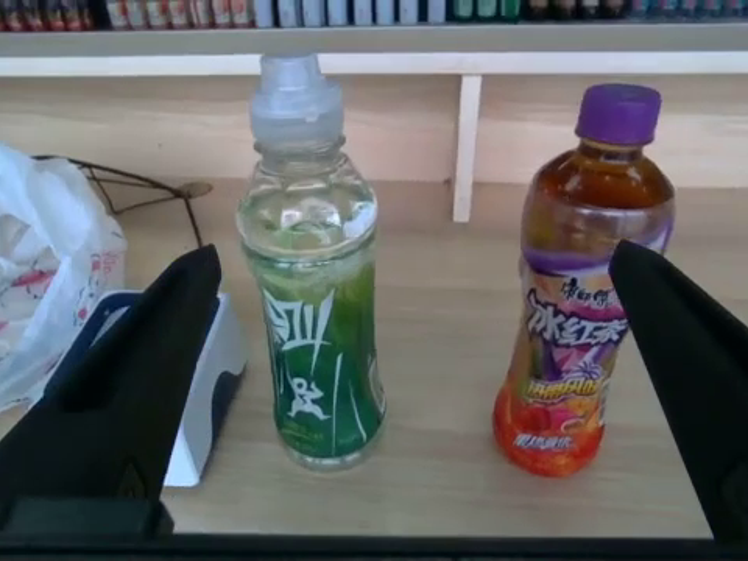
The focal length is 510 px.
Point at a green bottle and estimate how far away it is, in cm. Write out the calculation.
Location: (309, 312)
Edges: (248, 264), (375, 259)
Span in pixels = √((375 - 248)² + (264 - 259)²) = 127 px
True span ≈ 5.8 cm
Depth = focal length · true span / span in pixels = 510 · 5.8 / 127 = 23.3 cm
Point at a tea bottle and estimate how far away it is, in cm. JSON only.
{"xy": [586, 296], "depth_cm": 21.9}
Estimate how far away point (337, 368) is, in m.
0.270
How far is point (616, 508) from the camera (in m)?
0.294
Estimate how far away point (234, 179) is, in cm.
68.0
